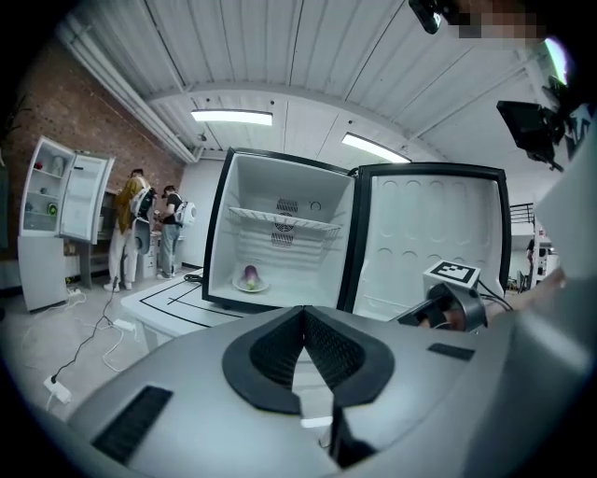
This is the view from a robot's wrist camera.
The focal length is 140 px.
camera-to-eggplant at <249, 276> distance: 0.45m
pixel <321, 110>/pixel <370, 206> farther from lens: pixel <321, 110>
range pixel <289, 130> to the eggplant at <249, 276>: 2.65m
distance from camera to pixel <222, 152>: 2.96m
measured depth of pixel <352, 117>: 1.45m
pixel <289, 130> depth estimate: 2.14m
